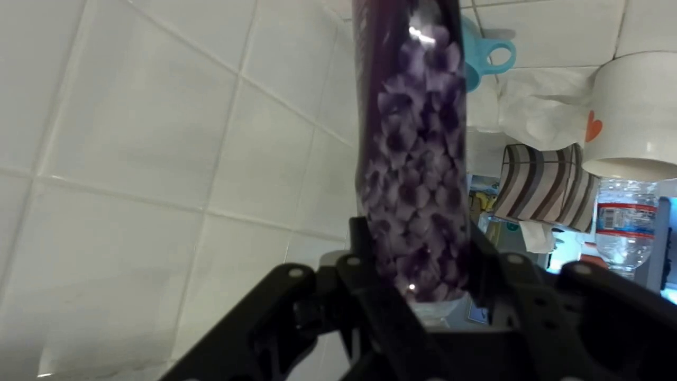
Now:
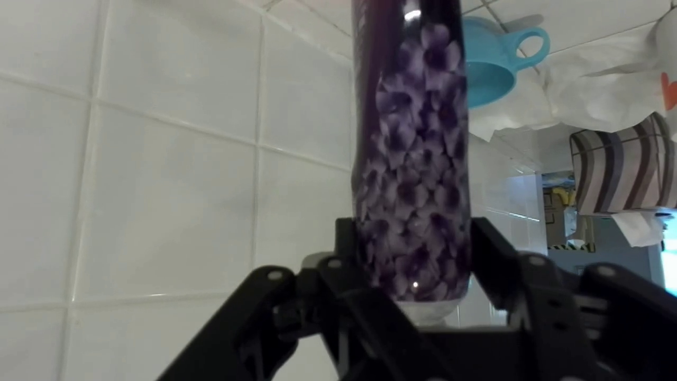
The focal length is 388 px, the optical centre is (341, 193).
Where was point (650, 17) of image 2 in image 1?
[596, 61]
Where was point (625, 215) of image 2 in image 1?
[530, 224]
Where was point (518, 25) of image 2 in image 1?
[494, 35]
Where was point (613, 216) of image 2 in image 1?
[520, 222]
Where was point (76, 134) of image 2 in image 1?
[69, 11]
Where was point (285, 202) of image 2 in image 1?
[251, 136]
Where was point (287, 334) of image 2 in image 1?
on the gripper
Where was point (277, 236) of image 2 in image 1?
[237, 166]
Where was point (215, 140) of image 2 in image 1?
[200, 58]
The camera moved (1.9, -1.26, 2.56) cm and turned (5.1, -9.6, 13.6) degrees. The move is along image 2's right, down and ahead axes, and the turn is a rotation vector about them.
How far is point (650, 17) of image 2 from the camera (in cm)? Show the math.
Same point in image 1: (596, 61)
Lens distortion: small
With the camera's turn undone = (596, 61) rotated by (-5.1, 9.6, -13.6) degrees = (649, 15)
Disparity in y = 15 - 17 = -2 px, too small to triangulate
Estimated depth ≈ 31.0 cm
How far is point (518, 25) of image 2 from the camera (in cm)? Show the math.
Same point in image 1: (494, 35)
Lens distortion: small
With the camera's turn undone = (494, 35) rotated by (-5.1, 9.6, -13.6) degrees = (526, 24)
Disparity in x = 526 - 518 = 8 px, too small to triangulate
Estimated depth ≈ 32.1 cm
